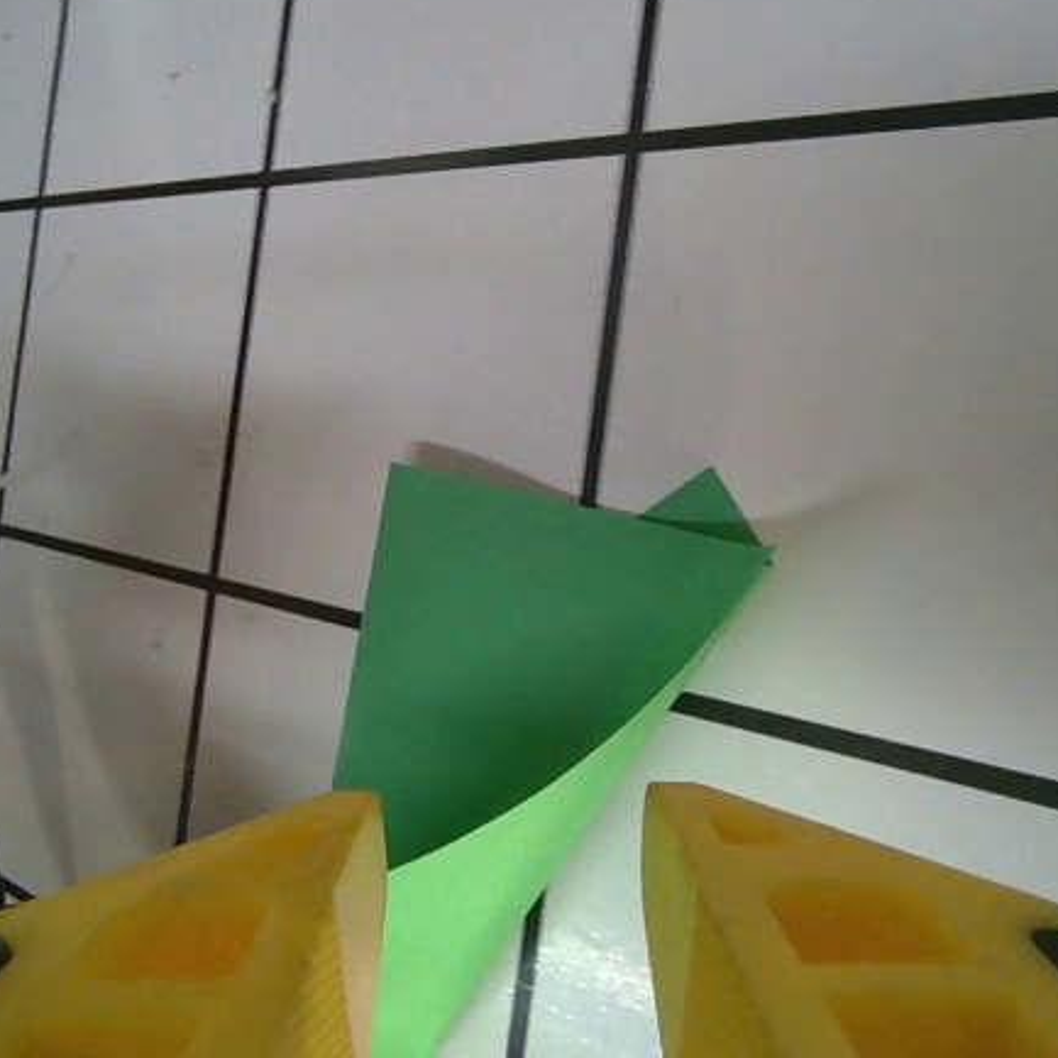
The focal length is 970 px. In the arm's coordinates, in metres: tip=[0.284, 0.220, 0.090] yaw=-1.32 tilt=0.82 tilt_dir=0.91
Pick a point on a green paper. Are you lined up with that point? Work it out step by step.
Green paper: at (541, 629)
Where the gripper would land if it went straight down: (776, 748)
Error right in the image: about -0.043 m
Error up in the image: about 0.020 m
Image right, in the arm's axes = (cos(yaw), sin(yaw)) = (cos(-1.32), sin(-1.32)) = (0.248, -0.969)
Image up, in the arm's axes = (-sin(yaw), cos(yaw)) = (0.969, 0.248)
Move = error right * image right + error up * image up = -0.043 * (0.248, -0.969) + 0.020 * (0.969, 0.248) = (0.009, 0.047) m
Target = tip + move = (0.284, 0.220) + (0.009, 0.047) = (0.293, 0.267) m
Distance to move = sqrt(0.009^2 + 0.047^2) = 0.048 m
Lined up (within 0.02 m)? 0.048 >= 0.02, so no
